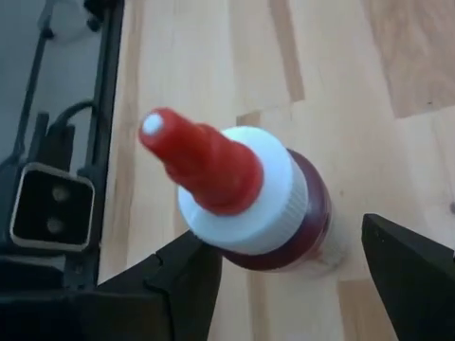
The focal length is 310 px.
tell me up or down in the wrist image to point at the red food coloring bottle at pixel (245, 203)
up
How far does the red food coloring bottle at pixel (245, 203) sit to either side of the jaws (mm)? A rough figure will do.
left 14
